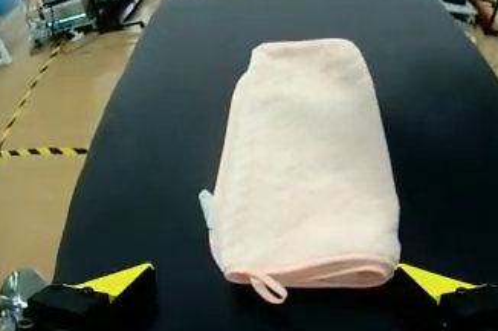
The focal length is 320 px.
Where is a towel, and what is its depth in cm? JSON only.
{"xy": [304, 157], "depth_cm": 34.2}
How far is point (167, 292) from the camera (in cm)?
29.6
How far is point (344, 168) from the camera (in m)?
0.33
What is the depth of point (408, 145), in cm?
39.3
